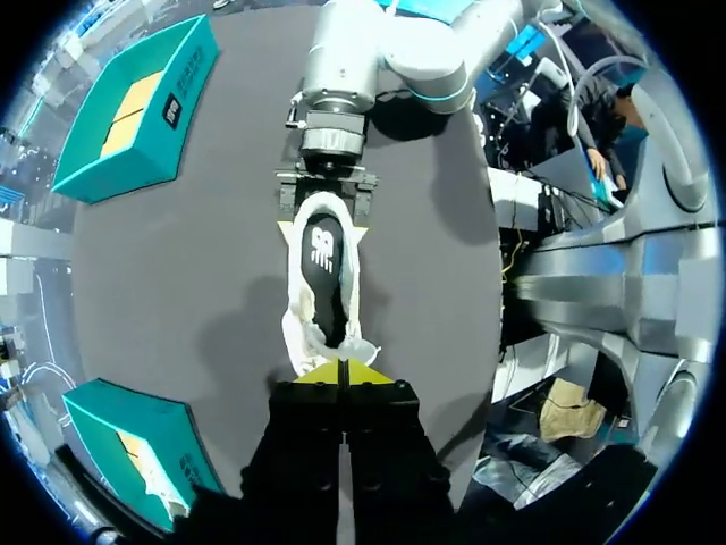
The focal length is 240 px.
Measured from the camera, the point at (x=336, y=284) is 33.0 centimeters away.
The distance between the lens and the shoe at pixel (x=322, y=284) is 32.5 centimeters.
In this photo, of the point at (x=359, y=76) and the point at (x=342, y=466), the one closer to the camera is the point at (x=359, y=76).
The image puts the point at (x=148, y=279) at a depth of 30.9 centimeters.
